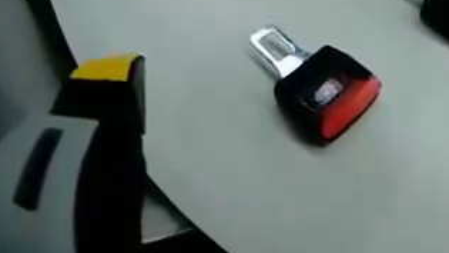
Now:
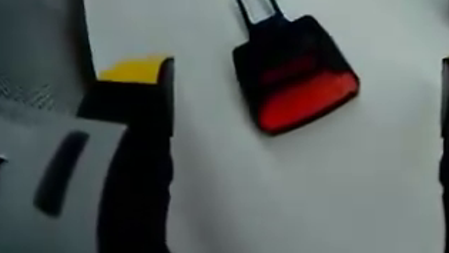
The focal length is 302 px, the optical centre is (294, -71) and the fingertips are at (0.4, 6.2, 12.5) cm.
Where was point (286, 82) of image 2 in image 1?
[326, 99]
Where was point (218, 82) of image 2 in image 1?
[258, 116]
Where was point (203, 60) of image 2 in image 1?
[237, 101]
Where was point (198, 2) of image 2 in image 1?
[214, 50]
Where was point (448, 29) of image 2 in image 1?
[423, 36]
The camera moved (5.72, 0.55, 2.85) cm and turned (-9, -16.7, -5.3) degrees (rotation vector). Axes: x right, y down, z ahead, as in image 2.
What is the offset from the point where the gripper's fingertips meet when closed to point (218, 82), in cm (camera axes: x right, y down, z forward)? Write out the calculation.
Same point in image 1: (258, 116)
Lens distortion: significant, but it mostly cancels in the depth
Without the rotation = (258, 116) rotated by (9, 16.7, 5.3) degrees = (332, 56)
Shift in x = 332 - 218 = 114 px
Pixels from centre = 332 - 294 = 38 px
Depth = (focal length * move right - pixels from centre * move ahead) / shift = (302 * 5.72 - 38 * 2.85) / 114 = (1727.44 - 108.3) / 114 = 1619.14 / 114 = 14.2 cm
Right of the camera ≈ -4.0 cm
Down from the camera ≈ 8.1 cm
From the fingertips = (right, down, depth) - fingertips = (-4.0, 8.1, 14.2) - (0.4, 6.2, 12.5) = (-4.4, 1.9, 1.7) cm
Between the fingers? no
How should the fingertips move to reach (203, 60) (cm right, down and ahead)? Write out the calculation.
Same point in image 1: (237, 101)
Lens distortion: significant, but it mostly cancels in the depth
Without the rotation = (237, 101) rotated by (9, 16.7, 5.3) degrees = (314, 39)
Shift in x = 314 - 203 = 111 px
Pixels from centre = 314 - 294 = 20 px
Depth = (focal length * move right - pixels from centre * move ahead) / shift = (302 * 5.72 - 20 * 2.85) / 111 = (1727.44 - 57) / 111 = 1670.44 / 111 = 15.0 cm
Right of the camera ≈ -5.0 cm
Down from the camera ≈ 7.2 cm
From the fingertips = (right, down, depth) - fingertips = (-5.0, 7.2, 15.0) - (0.4, 6.2, 12.5) = (-5.4, 1.0, 2.5) cm
Between the fingers? no
